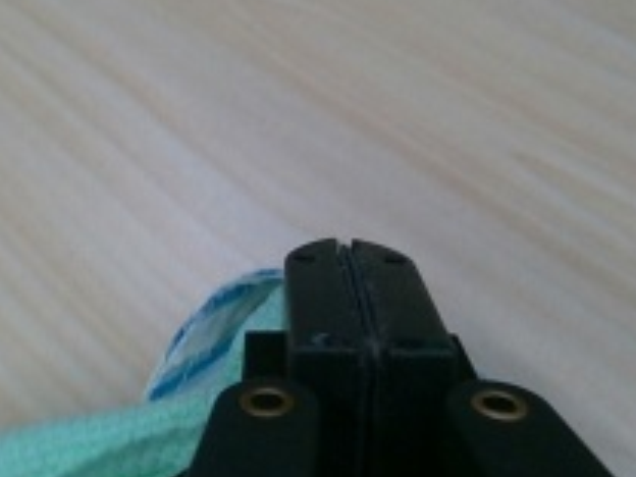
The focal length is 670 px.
1. Depth to the surface at [402, 206], please.
That's 17.5 cm.
2. Distance of the surface at [356, 10] from the lens?
It's roughly 21.0 cm from the lens.
3. what depth is the surface at [246, 181] at
That's 17.7 cm.
